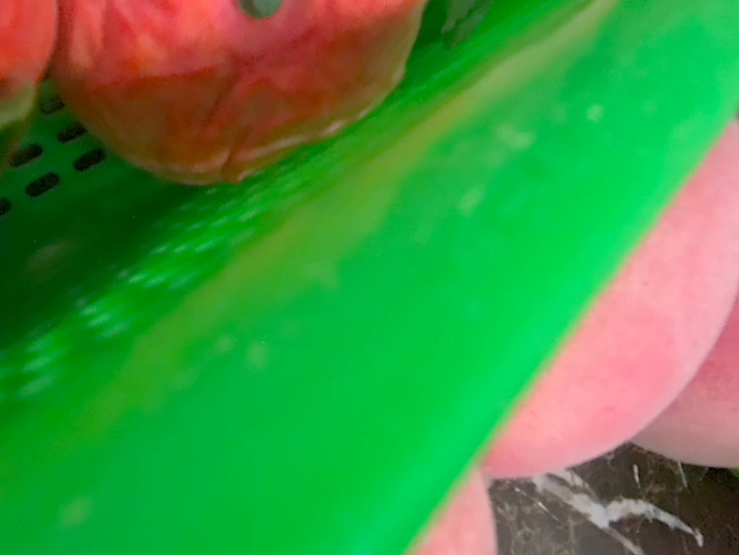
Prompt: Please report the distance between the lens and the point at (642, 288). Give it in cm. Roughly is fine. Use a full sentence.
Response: The range from the camera to the point at (642, 288) is 11 centimeters.

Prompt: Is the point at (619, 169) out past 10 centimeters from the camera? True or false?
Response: false

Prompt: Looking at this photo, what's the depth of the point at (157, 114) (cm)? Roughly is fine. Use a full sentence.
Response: Seen from the camera, the point at (157, 114) lies at a depth of 9 centimeters.

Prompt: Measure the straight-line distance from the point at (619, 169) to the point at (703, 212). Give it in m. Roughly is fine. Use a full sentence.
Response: Measured in 3D, the distance from the point at (619, 169) to the point at (703, 212) is 0.06 meters.

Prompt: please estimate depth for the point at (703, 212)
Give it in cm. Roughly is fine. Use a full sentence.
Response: The estimated depth of the point at (703, 212) from the camera is 11 centimeters.

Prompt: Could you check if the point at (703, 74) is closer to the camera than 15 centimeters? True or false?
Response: true

